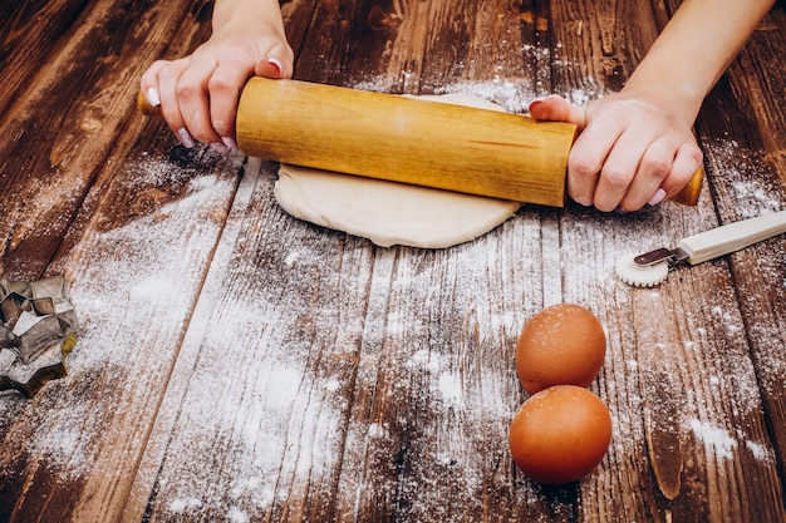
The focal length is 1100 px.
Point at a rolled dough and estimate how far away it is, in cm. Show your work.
Pixel: (391, 202)
Endpoints: (275, 197), (519, 207)
Size in the image = sqrt((519 - 275)^2 + (207 - 197)^2) = 244 px
Physical size ≈ 15.9 cm
Distance from the camera = focal length * physical size / size in the image = 1100 * 15.9 / 244 = 71.7 cm
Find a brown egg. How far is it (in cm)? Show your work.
Pixel: (560, 434)
Endpoints: (517, 465), (603, 403)
Size in the image = sqrt((603 - 517)^2 + (465 - 403)^2) = 106 px
Physical size ≈ 5.4 cm
Distance from the camera = focal length * physical size / size in the image = 1100 * 5.4 / 106 = 56.0 cm
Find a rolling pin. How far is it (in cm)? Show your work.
Pixel: (409, 141)
Endpoints: (138, 95), (699, 190)
Size in the image = sqrt((699 - 138)^2 + (190 - 95)^2) = 569 px
Physical size ≈ 36.6 cm
Distance from the camera = focal length * physical size / size in the image = 1100 * 36.6 / 569 = 70.8 cm
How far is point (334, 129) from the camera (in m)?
0.713
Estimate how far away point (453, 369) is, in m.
0.644
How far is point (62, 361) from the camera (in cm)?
64.0
